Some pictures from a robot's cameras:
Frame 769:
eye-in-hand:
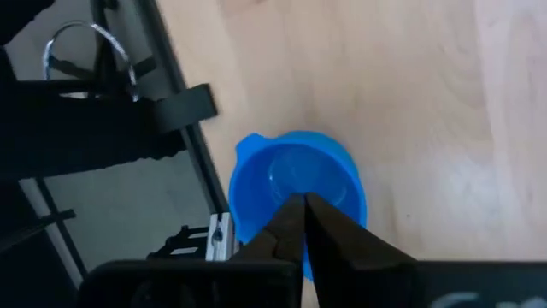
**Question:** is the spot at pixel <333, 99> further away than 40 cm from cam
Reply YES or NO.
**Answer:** NO.

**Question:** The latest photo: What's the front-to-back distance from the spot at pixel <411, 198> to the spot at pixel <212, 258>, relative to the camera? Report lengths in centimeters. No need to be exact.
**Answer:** Approx. 3 cm.

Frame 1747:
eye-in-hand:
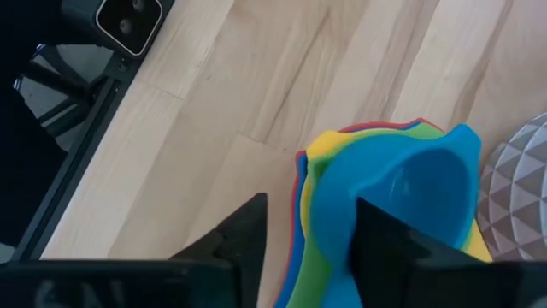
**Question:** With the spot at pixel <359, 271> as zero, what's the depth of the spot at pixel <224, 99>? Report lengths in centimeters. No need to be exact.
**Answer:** Approx. 12 cm.

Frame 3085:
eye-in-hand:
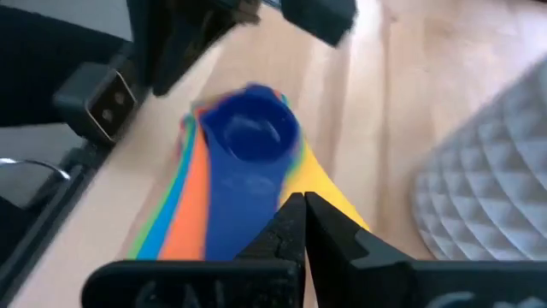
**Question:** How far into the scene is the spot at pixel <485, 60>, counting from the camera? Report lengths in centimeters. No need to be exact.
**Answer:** Approx. 35 cm.

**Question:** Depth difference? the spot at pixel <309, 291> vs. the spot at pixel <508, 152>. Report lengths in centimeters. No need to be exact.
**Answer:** Approx. 6 cm.

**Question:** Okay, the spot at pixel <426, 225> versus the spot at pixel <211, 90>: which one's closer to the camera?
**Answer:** The spot at pixel <426, 225>.

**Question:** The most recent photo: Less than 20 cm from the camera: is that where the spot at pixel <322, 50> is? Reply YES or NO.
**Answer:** NO.

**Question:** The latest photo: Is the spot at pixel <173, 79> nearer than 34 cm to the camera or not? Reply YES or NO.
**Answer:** YES.

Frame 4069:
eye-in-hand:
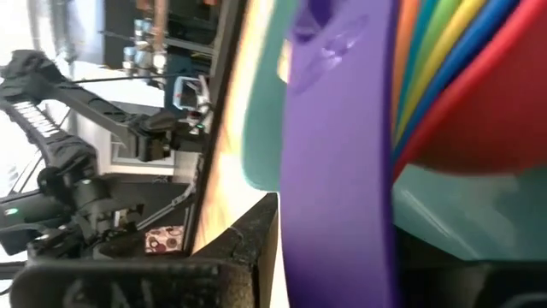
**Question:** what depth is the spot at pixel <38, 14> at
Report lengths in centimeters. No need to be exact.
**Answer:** Approx. 331 cm.

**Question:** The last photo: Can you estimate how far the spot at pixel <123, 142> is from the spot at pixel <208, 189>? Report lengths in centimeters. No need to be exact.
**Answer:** Approx. 20 cm.

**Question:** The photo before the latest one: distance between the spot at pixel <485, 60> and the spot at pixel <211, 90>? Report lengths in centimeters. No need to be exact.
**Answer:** Approx. 35 cm.

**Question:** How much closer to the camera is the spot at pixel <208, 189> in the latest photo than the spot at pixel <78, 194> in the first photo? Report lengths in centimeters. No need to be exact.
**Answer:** 81 cm.

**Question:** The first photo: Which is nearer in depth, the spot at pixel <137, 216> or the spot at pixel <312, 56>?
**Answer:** The spot at pixel <312, 56>.

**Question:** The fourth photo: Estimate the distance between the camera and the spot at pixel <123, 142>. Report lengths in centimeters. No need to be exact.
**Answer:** Approx. 52 cm.

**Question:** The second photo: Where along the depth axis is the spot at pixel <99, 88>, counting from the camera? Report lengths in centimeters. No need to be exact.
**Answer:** Approx. 21 cm.

